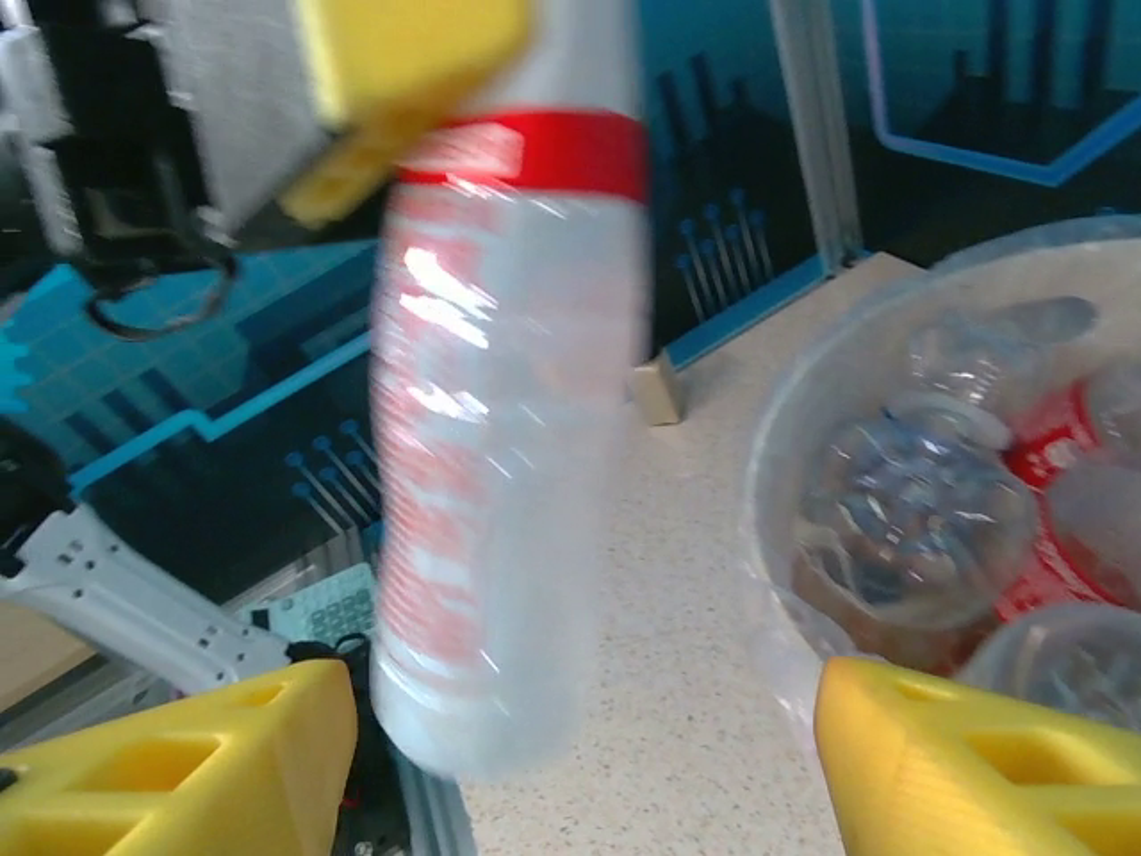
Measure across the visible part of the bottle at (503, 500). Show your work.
True span ~ 14.6 cm
Edges: (494, 779), (519, 62)
Span in the image = sqrt((519 - 494)**2 + (779 - 62)**2) = 717 px
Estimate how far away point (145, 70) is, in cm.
13.5
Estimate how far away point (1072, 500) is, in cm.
24.5
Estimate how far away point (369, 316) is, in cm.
75.5
